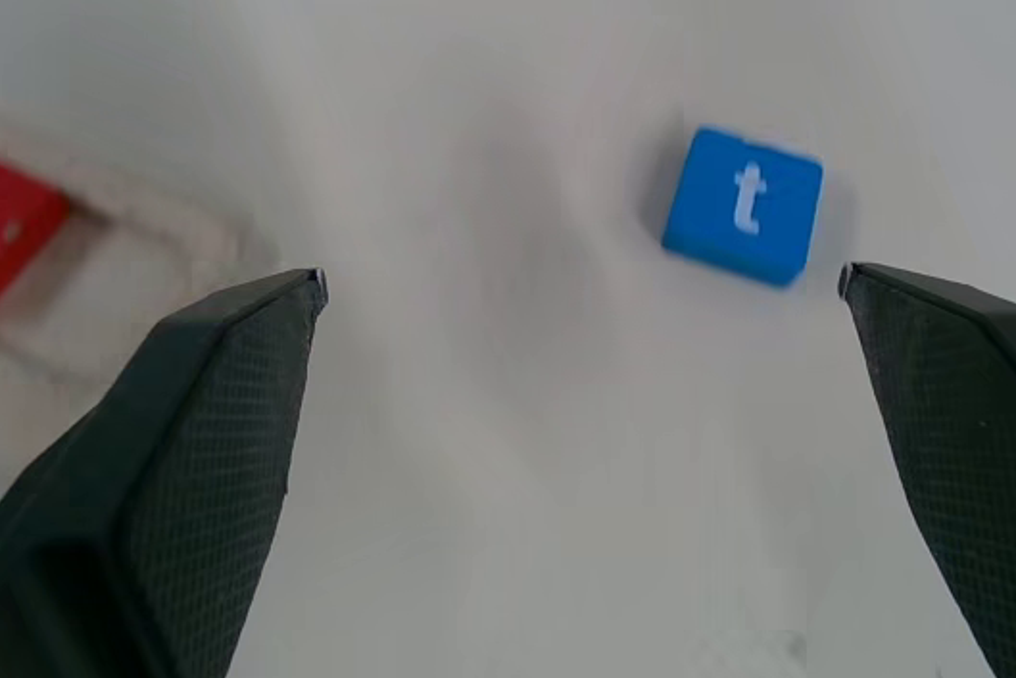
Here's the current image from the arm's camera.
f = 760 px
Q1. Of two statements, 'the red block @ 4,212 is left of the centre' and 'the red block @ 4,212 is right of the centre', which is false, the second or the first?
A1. the second

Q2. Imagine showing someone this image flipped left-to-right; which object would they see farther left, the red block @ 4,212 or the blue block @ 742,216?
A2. the blue block

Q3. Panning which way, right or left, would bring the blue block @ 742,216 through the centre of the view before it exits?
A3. right

